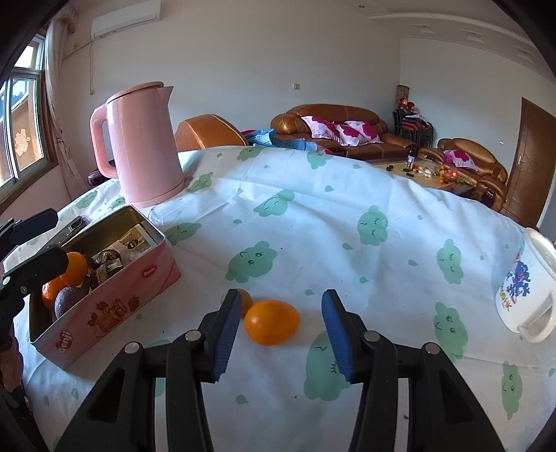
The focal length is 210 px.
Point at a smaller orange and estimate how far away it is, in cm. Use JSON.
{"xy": [273, 321], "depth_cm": 14.1}
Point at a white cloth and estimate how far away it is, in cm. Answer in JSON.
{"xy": [286, 394], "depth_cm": 11.8}
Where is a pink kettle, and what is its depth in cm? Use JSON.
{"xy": [149, 173], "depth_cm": 31.7}
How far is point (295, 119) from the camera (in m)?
2.23
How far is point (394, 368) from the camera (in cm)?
5.6
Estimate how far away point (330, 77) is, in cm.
239.4
